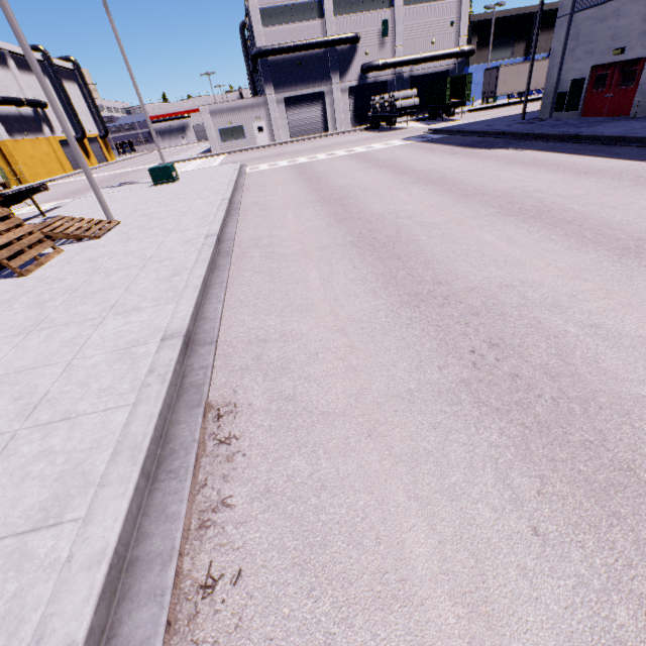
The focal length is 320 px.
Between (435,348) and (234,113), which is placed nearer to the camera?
(435,348)

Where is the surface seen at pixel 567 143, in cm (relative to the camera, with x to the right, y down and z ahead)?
(1062, -777, 1401)

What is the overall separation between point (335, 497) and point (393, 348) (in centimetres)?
203

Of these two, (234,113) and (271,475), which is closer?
(271,475)

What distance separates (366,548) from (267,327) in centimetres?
334

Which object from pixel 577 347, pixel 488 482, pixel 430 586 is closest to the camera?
pixel 430 586

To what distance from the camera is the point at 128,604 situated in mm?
2219

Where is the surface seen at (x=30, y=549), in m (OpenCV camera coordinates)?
(-2.20, 1.71, 2.43)

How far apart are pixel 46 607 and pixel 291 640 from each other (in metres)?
1.59

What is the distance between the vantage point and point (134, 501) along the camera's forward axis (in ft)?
8.89

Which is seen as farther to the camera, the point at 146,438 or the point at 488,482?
the point at 146,438

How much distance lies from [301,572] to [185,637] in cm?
81

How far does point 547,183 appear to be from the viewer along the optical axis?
31.1ft

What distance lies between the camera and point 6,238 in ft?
27.6

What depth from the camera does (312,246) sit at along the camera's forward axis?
7.82 m

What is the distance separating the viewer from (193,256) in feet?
25.0

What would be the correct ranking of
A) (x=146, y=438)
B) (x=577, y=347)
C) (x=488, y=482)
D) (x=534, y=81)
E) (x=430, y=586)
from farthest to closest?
(x=534, y=81) > (x=577, y=347) > (x=146, y=438) > (x=488, y=482) > (x=430, y=586)

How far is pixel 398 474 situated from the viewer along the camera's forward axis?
2.78 m

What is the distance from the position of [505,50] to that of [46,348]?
6889 cm

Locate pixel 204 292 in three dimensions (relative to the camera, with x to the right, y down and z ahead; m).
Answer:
(-2.31, -0.60, 6.29)

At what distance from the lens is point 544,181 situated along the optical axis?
31.8 ft

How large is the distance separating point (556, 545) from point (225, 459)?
107 inches

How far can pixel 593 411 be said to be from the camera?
9.93 feet
